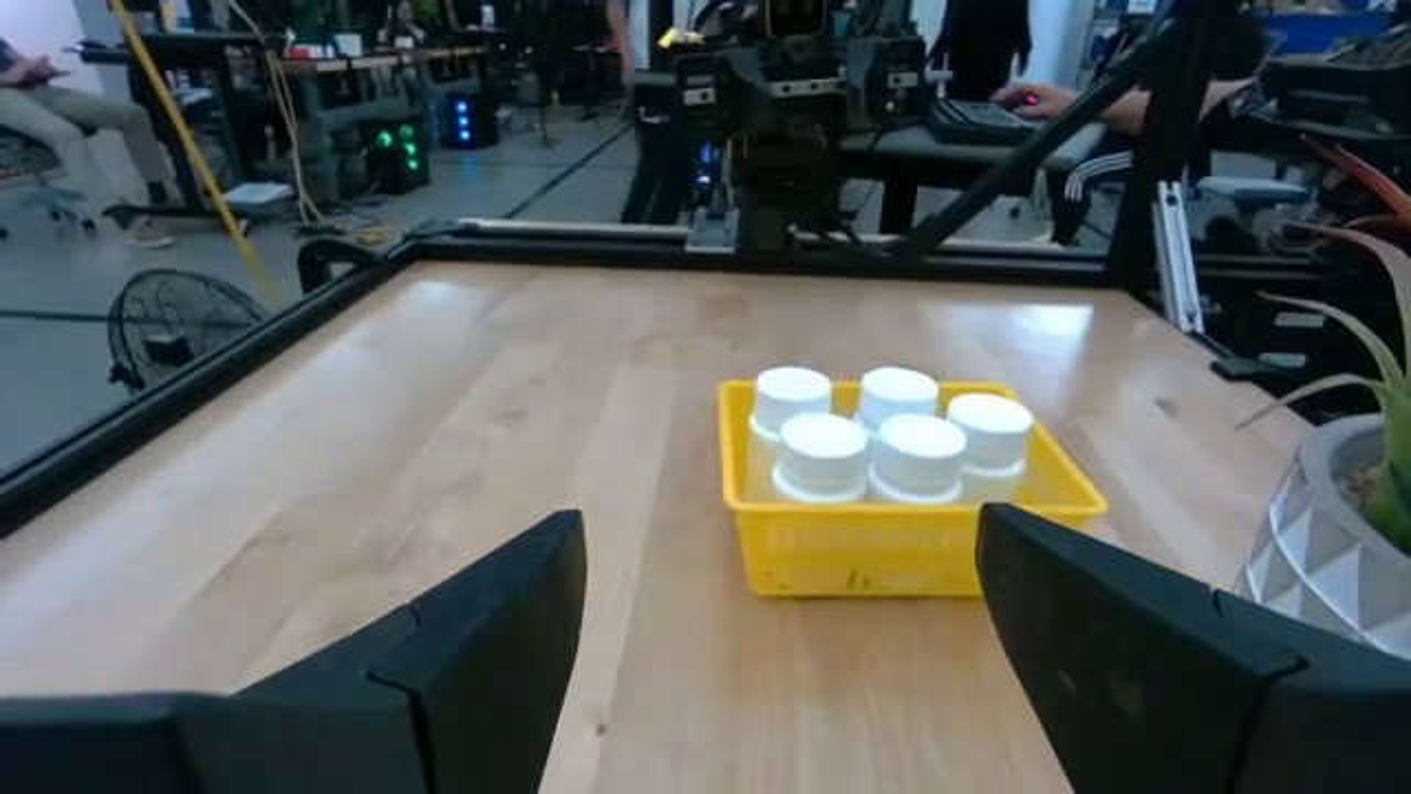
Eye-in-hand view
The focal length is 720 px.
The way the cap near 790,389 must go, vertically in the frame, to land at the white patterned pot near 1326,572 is down.
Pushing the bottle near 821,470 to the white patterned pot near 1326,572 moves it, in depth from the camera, closer
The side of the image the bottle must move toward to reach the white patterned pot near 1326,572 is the right.
